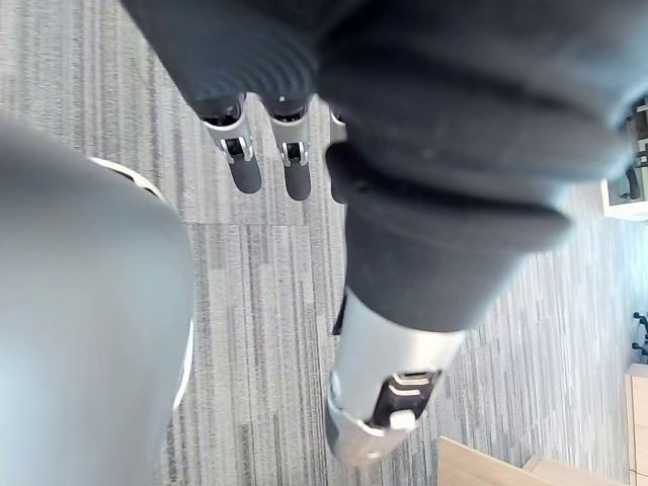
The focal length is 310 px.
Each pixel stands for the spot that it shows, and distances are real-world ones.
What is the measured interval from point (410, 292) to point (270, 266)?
620 millimetres

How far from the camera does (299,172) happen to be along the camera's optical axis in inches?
7.75

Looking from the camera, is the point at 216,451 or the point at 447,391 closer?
the point at 216,451

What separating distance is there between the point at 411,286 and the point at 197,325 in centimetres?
58.2

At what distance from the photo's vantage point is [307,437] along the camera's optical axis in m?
0.691

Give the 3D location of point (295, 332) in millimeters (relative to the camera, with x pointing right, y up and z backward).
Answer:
(-84, -183, -690)

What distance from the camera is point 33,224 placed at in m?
0.101

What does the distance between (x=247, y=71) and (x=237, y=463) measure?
28.00 inches

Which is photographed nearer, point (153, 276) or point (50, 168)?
point (50, 168)

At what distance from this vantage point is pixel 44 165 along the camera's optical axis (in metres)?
0.111

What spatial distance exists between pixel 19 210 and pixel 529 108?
13.8 centimetres

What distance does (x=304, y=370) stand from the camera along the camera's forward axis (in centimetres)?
69.9

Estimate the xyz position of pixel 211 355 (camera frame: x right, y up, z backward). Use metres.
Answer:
(-0.227, -0.196, -0.576)

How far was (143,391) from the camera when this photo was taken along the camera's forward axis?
0.134 m

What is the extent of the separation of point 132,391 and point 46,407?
33mm

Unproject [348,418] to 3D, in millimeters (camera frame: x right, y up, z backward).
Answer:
(4, -46, -85)

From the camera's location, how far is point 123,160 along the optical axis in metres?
0.506

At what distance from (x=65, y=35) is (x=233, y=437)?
0.733 meters

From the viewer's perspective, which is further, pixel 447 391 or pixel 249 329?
pixel 447 391

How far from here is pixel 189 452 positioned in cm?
54.1

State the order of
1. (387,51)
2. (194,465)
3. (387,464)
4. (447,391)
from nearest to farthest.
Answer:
(387,51) → (194,465) → (387,464) → (447,391)

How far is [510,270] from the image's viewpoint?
6.1 centimetres

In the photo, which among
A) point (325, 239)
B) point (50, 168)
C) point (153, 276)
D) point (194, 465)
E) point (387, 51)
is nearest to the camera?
point (387, 51)
